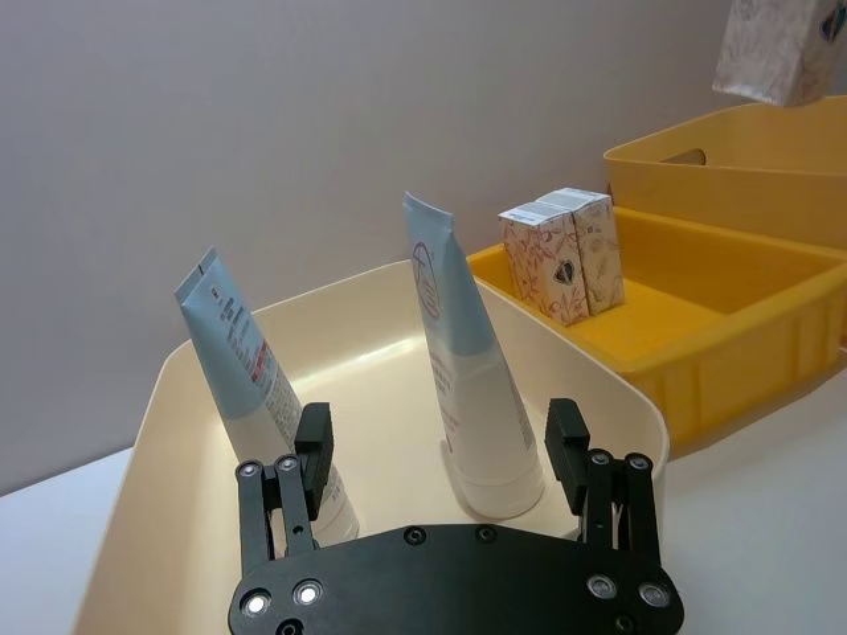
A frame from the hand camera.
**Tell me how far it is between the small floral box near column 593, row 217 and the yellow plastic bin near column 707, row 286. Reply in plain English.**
The distance of the small floral box near column 593, row 217 from the yellow plastic bin near column 707, row 286 is about 0.106 metres.

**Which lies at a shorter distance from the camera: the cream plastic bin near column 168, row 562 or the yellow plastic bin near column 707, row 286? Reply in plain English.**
Of the cream plastic bin near column 168, row 562 and the yellow plastic bin near column 707, row 286, the camera is closer to the cream plastic bin.

